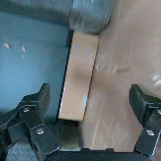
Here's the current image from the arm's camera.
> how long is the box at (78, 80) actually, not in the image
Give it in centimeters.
17.6
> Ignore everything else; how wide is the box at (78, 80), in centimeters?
5.1
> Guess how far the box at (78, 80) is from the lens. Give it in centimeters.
29.2
